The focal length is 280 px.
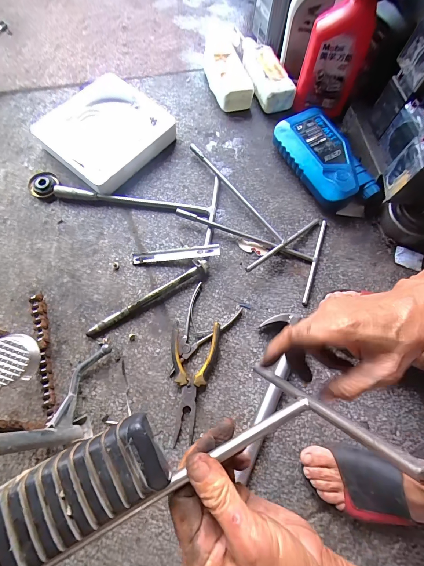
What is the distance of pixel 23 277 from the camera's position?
0.514m

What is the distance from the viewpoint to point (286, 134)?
58.6 centimetres

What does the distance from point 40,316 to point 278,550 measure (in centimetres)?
46.1

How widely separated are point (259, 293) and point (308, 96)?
48.2 cm

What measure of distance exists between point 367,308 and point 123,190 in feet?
1.715

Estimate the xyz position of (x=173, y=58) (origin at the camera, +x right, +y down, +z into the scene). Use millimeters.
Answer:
(-102, -594, 737)

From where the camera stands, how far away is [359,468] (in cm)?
38.7

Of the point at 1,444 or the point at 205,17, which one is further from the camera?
the point at 205,17

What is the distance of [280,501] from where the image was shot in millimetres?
412

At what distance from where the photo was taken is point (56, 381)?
453 millimetres

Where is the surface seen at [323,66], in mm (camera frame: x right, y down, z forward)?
(232, -449, 576)

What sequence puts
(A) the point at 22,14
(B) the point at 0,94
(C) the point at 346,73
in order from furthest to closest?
(A) the point at 22,14
(B) the point at 0,94
(C) the point at 346,73

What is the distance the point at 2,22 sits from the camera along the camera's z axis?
0.767 m

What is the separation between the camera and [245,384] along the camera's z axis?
18.32 inches

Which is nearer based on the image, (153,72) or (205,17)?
(153,72)

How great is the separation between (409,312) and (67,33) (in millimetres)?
1058

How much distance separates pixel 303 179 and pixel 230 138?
0.650 feet

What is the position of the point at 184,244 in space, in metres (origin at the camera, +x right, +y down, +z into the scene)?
(-0.054, -0.075, 0.545)

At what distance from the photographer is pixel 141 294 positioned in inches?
20.13

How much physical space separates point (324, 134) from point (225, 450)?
61.8 centimetres

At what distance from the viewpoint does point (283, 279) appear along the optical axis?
1.740 feet

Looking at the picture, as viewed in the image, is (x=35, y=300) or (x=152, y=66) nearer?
(x=35, y=300)

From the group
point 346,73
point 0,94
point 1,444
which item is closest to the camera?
point 1,444
